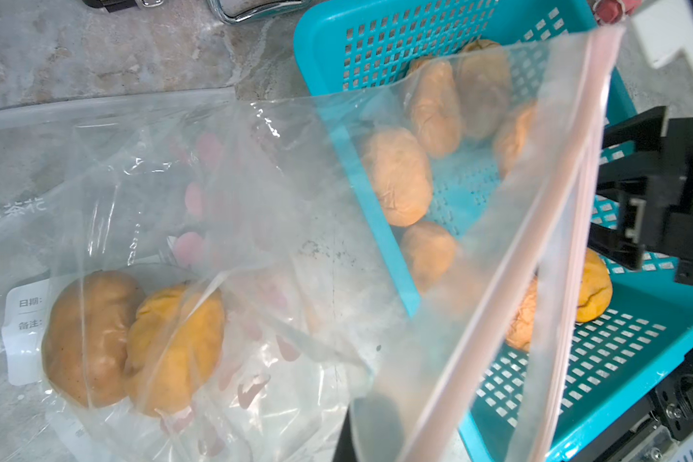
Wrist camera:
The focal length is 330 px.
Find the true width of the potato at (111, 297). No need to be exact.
About 5 cm.
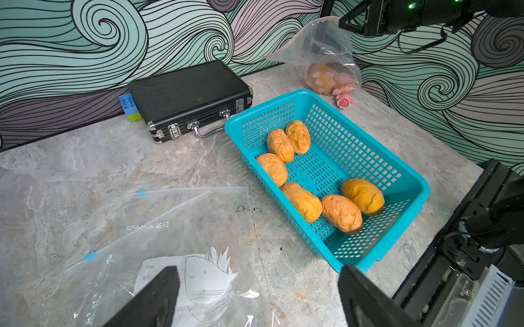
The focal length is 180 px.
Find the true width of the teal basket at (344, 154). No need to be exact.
About 36 cm.
